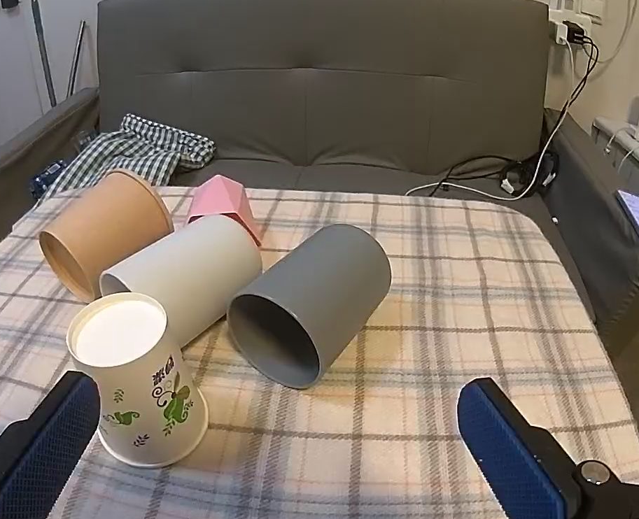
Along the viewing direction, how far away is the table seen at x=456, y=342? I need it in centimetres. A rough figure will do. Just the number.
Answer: 30
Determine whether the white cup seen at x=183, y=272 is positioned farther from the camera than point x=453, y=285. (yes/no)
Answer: No
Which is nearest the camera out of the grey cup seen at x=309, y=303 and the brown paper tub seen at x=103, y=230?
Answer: grey cup
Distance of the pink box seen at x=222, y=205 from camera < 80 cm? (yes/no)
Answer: Yes
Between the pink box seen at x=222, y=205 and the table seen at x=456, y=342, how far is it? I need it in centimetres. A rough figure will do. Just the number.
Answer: 20
